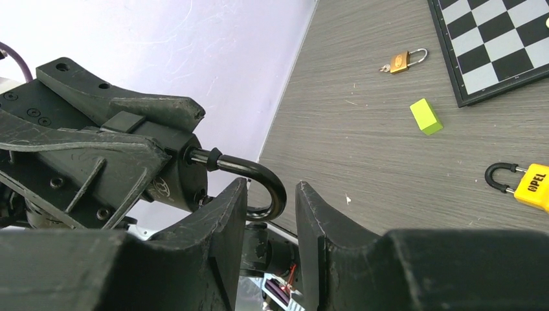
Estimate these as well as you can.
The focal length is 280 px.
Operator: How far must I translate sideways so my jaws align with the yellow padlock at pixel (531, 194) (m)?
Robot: 0.275 m to the right
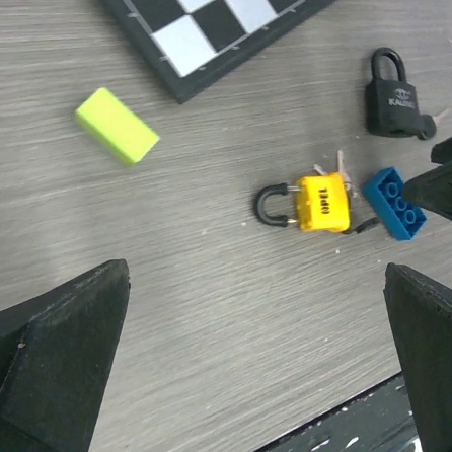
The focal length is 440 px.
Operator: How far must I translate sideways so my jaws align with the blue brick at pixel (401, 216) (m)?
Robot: 0.133 m to the right
